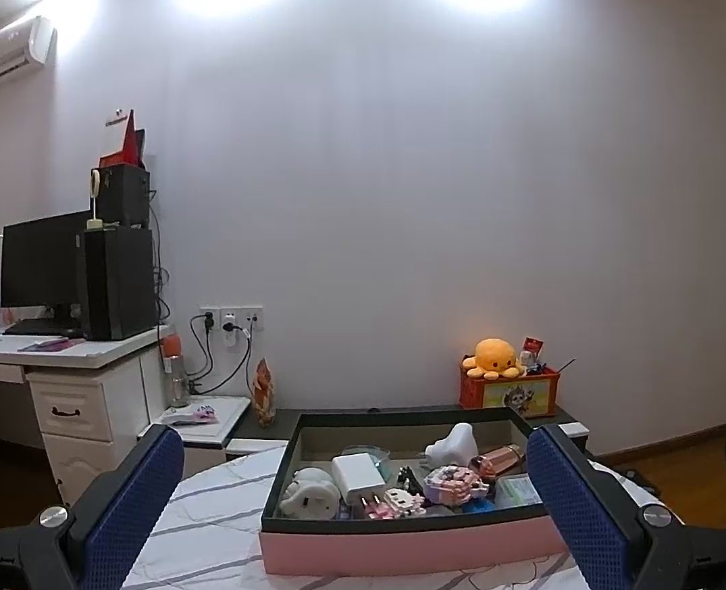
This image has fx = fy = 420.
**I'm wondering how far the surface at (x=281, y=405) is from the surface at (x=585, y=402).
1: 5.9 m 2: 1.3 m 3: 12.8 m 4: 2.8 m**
2

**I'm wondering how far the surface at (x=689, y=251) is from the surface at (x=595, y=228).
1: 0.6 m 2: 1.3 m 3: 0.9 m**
1

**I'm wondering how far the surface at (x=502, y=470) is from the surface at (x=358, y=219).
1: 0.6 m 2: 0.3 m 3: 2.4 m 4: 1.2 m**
4

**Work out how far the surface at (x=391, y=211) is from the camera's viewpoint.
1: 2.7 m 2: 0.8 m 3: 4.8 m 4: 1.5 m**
4

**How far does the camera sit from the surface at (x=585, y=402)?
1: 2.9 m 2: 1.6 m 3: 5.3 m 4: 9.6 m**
2

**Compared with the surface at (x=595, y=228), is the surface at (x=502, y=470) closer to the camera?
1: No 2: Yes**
2

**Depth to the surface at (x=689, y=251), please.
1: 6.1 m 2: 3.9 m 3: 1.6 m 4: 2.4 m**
3

